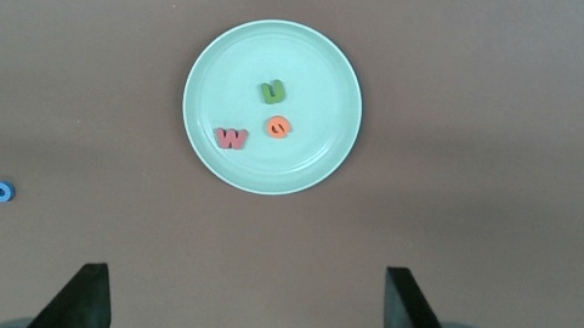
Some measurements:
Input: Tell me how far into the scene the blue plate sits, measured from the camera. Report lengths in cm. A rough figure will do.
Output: 53 centimetres
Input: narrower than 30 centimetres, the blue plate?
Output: Yes
